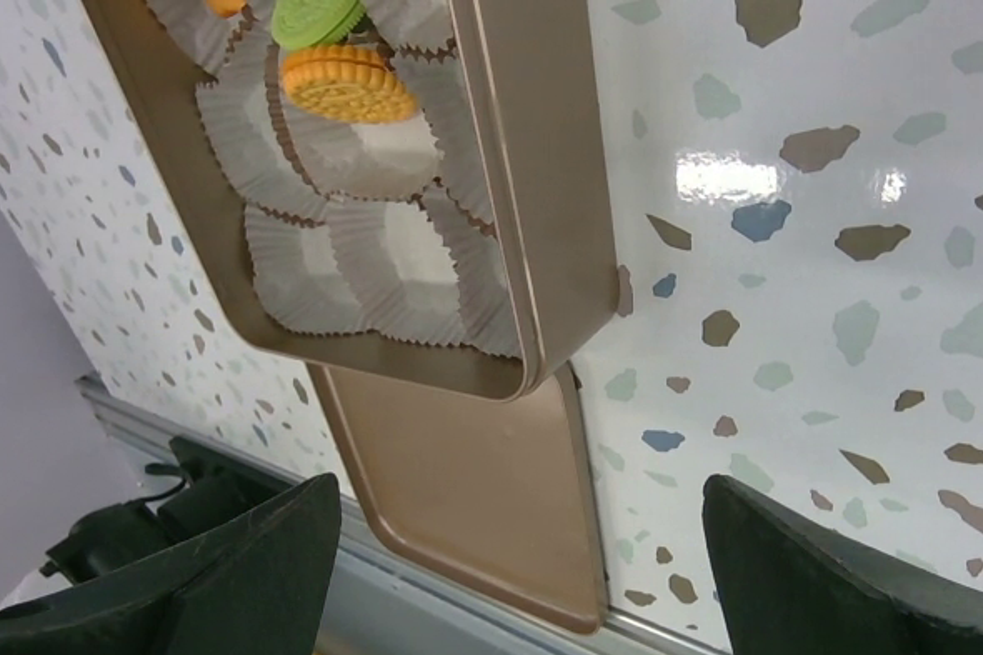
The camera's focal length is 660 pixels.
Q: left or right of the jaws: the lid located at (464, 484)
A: left
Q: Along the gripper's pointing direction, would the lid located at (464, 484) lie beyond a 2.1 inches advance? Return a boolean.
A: True
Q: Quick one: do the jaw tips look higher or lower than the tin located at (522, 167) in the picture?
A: Lower
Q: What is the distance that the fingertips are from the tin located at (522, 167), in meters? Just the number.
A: 0.095
